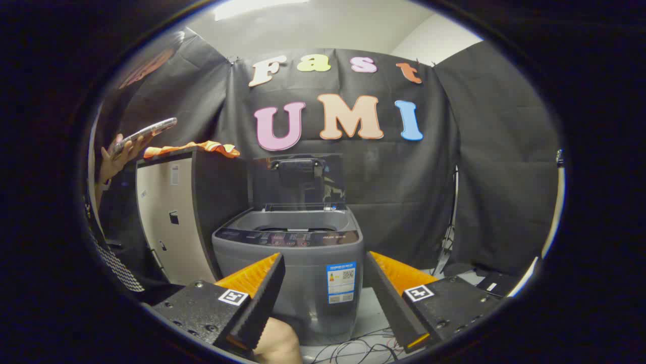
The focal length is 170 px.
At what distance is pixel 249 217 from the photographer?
513mm

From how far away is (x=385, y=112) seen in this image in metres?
0.754

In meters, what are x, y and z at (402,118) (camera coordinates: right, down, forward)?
(0.411, -0.435, 0.752)

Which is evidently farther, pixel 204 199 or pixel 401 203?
pixel 401 203

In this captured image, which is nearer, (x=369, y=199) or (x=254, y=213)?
(x=254, y=213)

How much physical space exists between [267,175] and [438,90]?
1.227 meters

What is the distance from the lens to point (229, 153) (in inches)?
17.26

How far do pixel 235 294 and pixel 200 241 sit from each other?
1.179 feet

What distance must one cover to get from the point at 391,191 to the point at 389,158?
0.622 feet

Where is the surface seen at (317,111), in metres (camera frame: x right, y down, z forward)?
(-0.047, -0.452, 0.767)

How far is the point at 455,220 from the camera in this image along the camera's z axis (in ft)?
2.629

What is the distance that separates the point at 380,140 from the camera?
2.532ft

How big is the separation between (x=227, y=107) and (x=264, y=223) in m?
0.887

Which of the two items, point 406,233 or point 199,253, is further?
point 406,233

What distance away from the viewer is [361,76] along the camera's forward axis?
755mm

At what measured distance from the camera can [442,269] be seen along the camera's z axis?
790 mm

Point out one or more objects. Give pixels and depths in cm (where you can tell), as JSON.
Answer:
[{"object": "phone", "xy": [146, 132]}, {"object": "orange garment", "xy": [211, 147], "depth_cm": 35.1}, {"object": "tall cabinet", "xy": [173, 217]}, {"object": "grey top-loading washing machine", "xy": [295, 253], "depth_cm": 27.5}, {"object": "stand", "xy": [446, 242], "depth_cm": 82.9}]

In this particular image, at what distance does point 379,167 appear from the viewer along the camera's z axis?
2.571 ft
